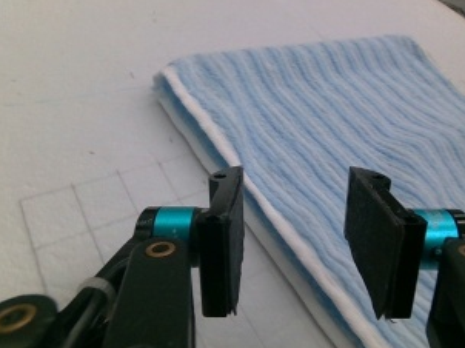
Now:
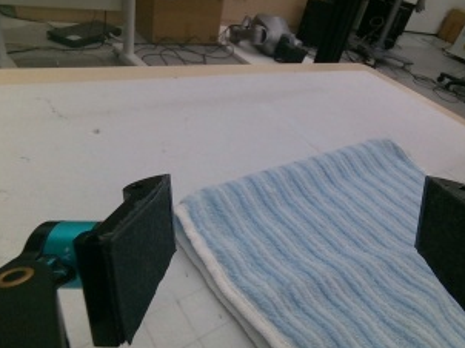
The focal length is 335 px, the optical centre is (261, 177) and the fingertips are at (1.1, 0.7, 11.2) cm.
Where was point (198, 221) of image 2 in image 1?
[189, 83]
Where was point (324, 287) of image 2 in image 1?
[317, 169]
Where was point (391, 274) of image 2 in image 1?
[391, 162]
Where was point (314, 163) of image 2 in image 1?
[322, 49]
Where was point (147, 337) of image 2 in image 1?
[124, 192]
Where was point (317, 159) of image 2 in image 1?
[326, 45]
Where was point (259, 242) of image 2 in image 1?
[253, 117]
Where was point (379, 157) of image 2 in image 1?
[395, 54]
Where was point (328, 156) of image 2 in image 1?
[339, 44]
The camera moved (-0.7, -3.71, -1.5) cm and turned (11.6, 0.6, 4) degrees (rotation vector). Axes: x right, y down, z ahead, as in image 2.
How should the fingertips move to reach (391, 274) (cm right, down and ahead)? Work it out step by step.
In image 1: (391, 162)
Lens distortion: small
Without the rotation = (391, 162) rotated by (-11.6, -0.6, -4) degrees = (389, 221)
Disparity in y = 221 - 274 = -53 px
Pixels from centre = 221 - 177 = 44 px
Depth = (focal length * move down - pixels from centre * move ahead) / disparity = (335 * (-3.71) - 44 * (-1.5)) / (-53) = (-1242.85 - (-66)) / (-53) = -1176.85 / (-53) = 22.2 cm
Right of the camera = (x - centre x) * depth / focal length = (391 - 261) * 22.2 / 335 = 8.6 cm
Down from the camera = (y - centre y) * depth / focal length = (274 - 177) * 22.2 / 335 = 6.4 cm
Offset = (right, down, depth) - fingertips = (8.6, 6.4, 22.2) - (1.1, 0.7, 11.2) = (7.5, 5.7, 11.0) cm
Between the fingers? no
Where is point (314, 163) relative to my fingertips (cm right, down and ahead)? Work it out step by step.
In image 1: (322, 49)
Lens distortion: small
Without the rotation = (322, 49) rotated by (-11.6, -0.6, -4) degrees = (309, 119)
Disparity in y = 119 - 163 = -44 px
Pixels from centre = 119 - 177 = -58 px
Depth = (focal length * move down - pixels from centre * move ahead) / disparity = (335 * (-3.71) - (-58) * (-1.5)) / (-44) = (-1242.85 - 87) / (-44) = -1329.85 / (-44) = 30.2 cm
Right of the camera = (x - centre x) * depth / focal length = (314 - 261) * 30.2 / 335 = 4.8 cm
Down from the camera = (y - centre y) * depth / focal length = (163 - 177) * 30.2 / 335 = -1.3 cm
Offset = (right, down, depth) - fingertips = (4.8, -1.3, 30.2) - (1.1, 0.7, 11.2) = (3.7, -2.0, 19.0) cm
Between the fingers? no
